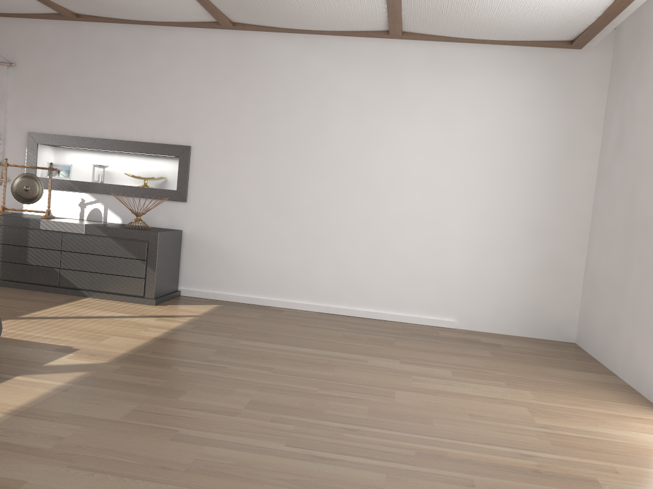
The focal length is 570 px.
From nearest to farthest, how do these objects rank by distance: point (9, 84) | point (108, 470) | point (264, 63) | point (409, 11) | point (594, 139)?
1. point (108, 470)
2. point (409, 11)
3. point (594, 139)
4. point (264, 63)
5. point (9, 84)

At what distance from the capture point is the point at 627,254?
387 cm

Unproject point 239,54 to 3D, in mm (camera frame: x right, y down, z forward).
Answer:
(-771, -1687, 5012)

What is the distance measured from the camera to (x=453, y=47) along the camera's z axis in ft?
15.6

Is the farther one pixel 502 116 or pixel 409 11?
pixel 502 116

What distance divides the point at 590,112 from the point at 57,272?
4636mm

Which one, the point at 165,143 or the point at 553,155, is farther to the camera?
the point at 165,143

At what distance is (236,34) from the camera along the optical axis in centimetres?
501

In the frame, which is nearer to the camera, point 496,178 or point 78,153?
point 496,178

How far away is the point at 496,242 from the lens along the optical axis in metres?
4.81

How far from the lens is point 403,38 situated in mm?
4590

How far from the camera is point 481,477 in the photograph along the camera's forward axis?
6.99 feet

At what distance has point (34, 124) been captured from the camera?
532 cm

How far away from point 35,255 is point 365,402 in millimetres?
3378

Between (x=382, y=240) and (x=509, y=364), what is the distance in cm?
157

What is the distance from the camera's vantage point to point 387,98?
4860 mm

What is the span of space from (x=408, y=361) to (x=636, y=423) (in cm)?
131

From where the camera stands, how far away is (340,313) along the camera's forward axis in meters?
5.00

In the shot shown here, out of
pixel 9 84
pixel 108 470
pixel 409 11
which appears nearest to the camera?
pixel 108 470

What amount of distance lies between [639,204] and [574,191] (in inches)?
37.9

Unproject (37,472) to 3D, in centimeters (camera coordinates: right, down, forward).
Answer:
(-95, 75, 186)

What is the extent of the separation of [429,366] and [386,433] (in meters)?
1.21

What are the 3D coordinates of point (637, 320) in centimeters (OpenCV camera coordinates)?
(198, 49, 360)
